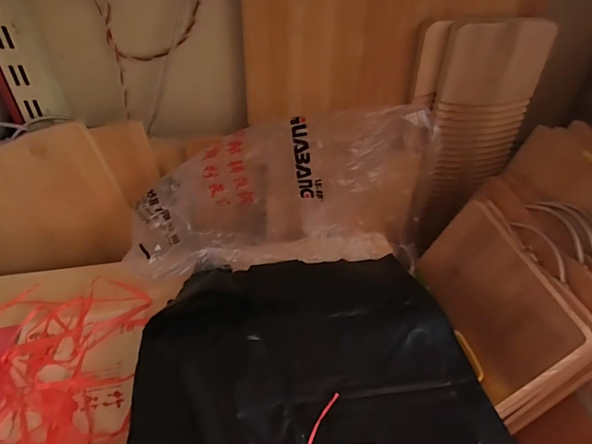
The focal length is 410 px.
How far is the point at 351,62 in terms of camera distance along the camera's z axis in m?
0.651

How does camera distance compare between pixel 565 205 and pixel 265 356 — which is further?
pixel 565 205

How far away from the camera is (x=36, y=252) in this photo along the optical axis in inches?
27.84

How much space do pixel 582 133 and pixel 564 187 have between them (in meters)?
0.097

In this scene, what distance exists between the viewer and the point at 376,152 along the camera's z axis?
1.895 feet

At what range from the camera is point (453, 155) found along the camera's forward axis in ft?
2.360

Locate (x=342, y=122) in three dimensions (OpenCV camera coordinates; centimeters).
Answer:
(6.2, -13.3, 55.4)

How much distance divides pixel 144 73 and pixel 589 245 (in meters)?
0.670

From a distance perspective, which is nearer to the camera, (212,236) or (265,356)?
(265,356)

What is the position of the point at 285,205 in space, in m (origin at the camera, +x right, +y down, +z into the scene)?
(-0.017, -0.027, 0.677)

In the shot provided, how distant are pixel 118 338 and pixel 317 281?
0.277 m

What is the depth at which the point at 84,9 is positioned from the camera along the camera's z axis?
0.608 metres

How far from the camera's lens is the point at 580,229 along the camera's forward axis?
53.4 centimetres

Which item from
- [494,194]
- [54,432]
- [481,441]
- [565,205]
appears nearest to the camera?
[481,441]

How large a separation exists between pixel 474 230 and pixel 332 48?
0.349m

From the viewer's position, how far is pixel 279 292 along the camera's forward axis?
515 millimetres

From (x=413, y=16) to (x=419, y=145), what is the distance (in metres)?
0.203

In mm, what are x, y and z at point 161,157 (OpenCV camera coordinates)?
(-226, -109, 699)

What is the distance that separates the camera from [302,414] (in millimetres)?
401

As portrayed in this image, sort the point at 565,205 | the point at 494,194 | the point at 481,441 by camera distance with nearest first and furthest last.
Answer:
the point at 481,441
the point at 565,205
the point at 494,194

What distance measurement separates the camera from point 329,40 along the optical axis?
63.2 centimetres

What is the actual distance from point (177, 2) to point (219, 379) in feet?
1.686
